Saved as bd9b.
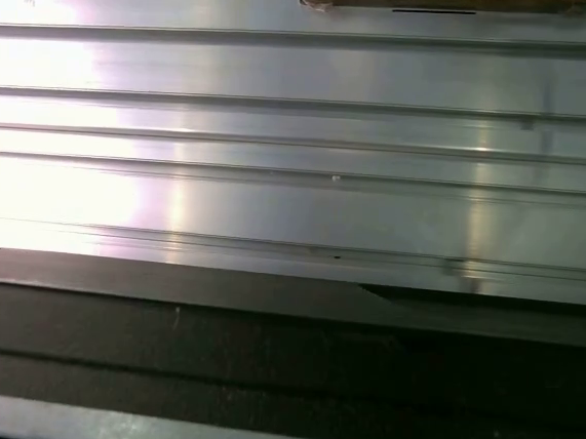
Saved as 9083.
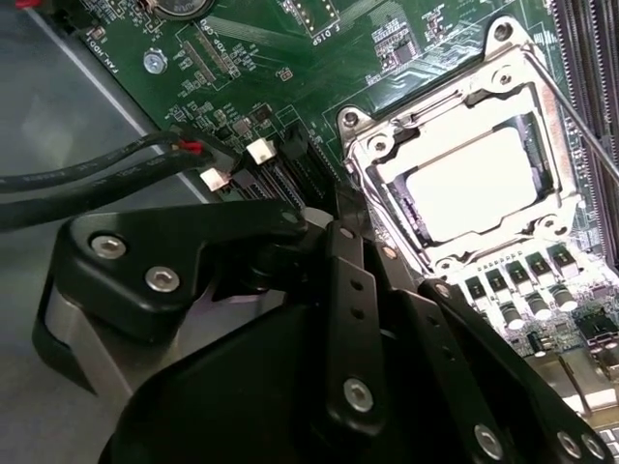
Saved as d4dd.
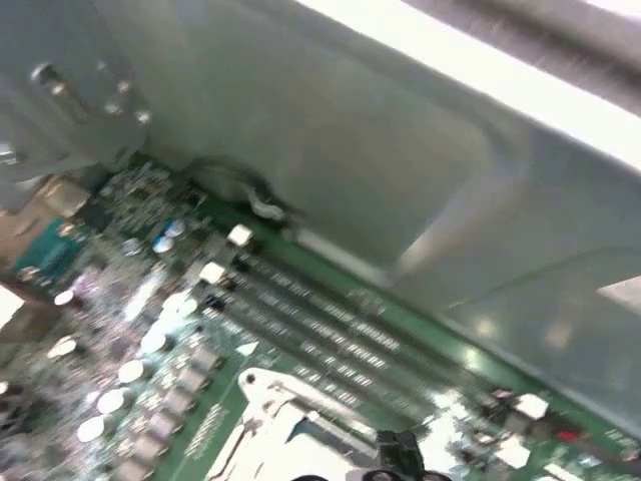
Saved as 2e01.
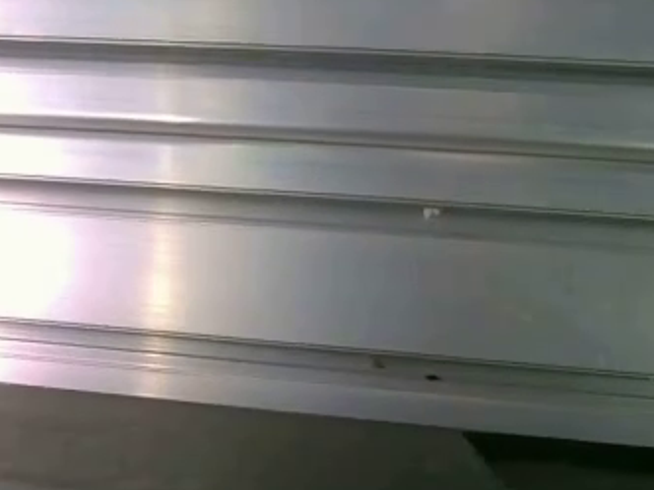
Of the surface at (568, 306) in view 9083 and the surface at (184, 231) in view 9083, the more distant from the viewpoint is the surface at (568, 306) in view 9083.
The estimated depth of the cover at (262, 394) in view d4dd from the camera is 17 centimetres.
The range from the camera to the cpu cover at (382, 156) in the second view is 14 centimetres.
